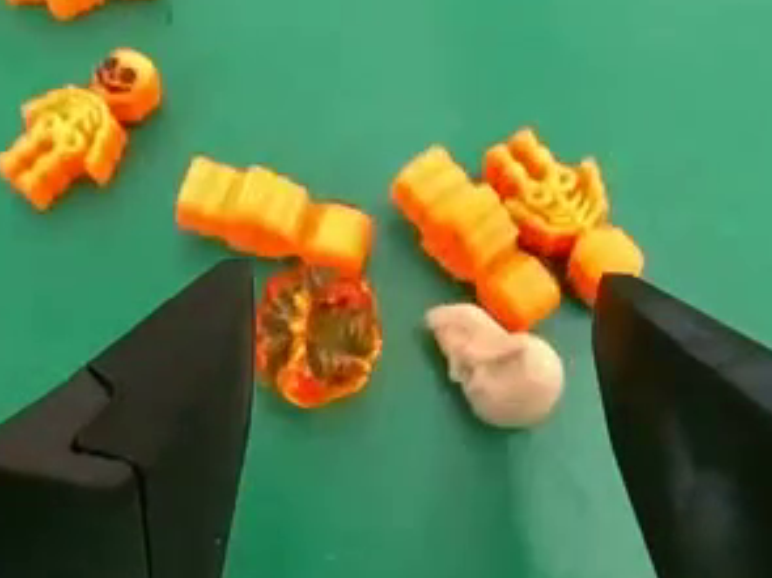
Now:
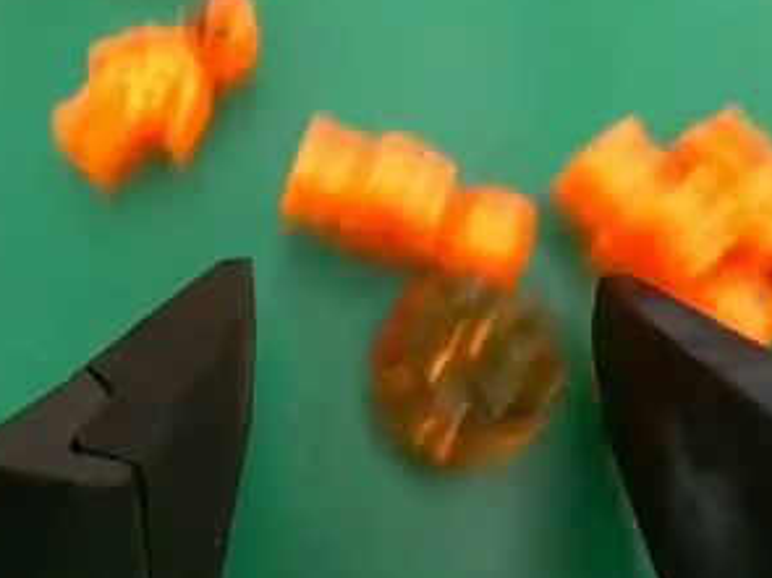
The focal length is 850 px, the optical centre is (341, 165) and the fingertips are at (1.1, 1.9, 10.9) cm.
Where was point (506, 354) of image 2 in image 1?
[348, 326]
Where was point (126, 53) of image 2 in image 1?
[52, 109]
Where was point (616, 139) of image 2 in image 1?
[428, 161]
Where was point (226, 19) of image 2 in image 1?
[130, 77]
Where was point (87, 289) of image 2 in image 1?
[30, 294]
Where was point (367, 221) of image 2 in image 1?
[238, 231]
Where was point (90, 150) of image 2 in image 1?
[26, 185]
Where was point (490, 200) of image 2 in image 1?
[333, 211]
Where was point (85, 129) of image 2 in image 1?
[21, 169]
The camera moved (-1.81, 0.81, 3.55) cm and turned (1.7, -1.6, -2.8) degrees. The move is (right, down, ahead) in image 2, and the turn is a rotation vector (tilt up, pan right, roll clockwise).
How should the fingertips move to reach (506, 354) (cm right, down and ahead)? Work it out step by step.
Match in image 1: (348, 326)
Lens distortion: small
With the camera's turn undone = (348, 326) rotated by (-1.7, 1.6, 2.8) degrees = (363, 353)
Parallax in x = 363 - 506 = -143 px
Pixels from centre = 363 - 341 = 22 px
Depth = (focal length * move right - pixels from centre * move ahead) / parallax = (850 * (-1.81) - 22 * 3.55) / (-143) = (-1538.5 - 78.1) / (-143) = -1616.6 / (-143) = 11.3 cm
Right of the camera = (x - centre x) * depth / focal length = (506 - 341) * 11.3 / 850 = 2.2 cm
Down from the camera = (y - centre y) * depth / focal length = (354 - 165) * 11.3 / 850 = 2.5 cm
From the fingertips = (right, down, depth) - fingertips = (2.2, 2.5, 11.3) - (1.1, 1.9, 10.9) = (1.1, 0.6, 0.4) cm
Is that point where the fingertips would close? yes
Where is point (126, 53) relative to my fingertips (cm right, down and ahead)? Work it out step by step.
Match in image 1: (52, 109)
Lens distortion: small
With the camera's turn undone = (52, 109) rotated by (-1.7, 1.6, 2.8) degrees = (81, 121)
Parallax in y = 121 - 53 = 68 px
Pixels from centre = 121 - 165 = -44 px
Depth = (focal length * move down - pixels from centre * move ahead) / parallax = (850 * 0.81 - (-44) * 3.55) / 68 = (688.5 - (-156.2)) / 68 = 844.7 / 68 = 12.4 cm
Right of the camera = (x - centre x) * depth / focal length = (126 - 341) * 12.4 / 850 = -3.1 cm
Down from the camera = (y - centre y) * depth / focal length = (53 - 165) * 12.4 / 850 = -1.6 cm
From the fingertips = (right, down, depth) - fingertips = (-3.1, -1.6, 12.4) - (1.1, 1.9, 10.9) = (-4.2, -3.5, 1.5) cm
Is that point where the fingertips would close? no
